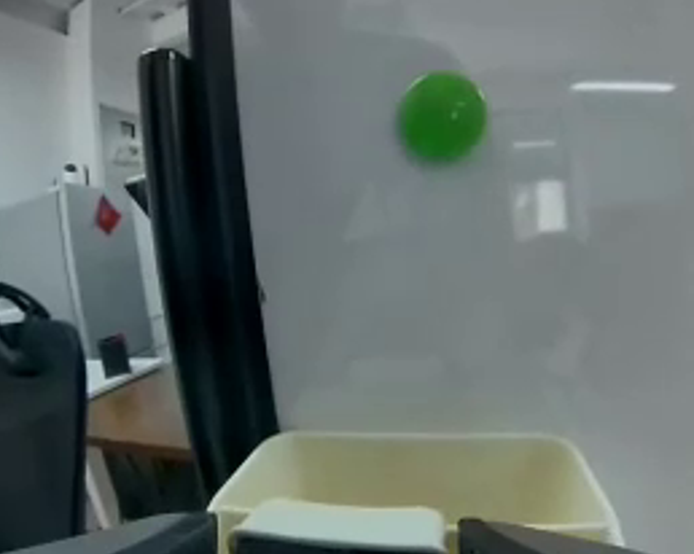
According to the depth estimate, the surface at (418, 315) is 14.2 centimeters from the camera.
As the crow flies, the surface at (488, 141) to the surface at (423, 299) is 5.8 centimeters.
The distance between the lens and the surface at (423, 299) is 14.1 centimeters.
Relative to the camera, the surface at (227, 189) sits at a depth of 14.7 centimeters.
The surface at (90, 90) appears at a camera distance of 229.5 centimeters.
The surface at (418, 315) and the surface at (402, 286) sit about 1.2 centimeters from each other.
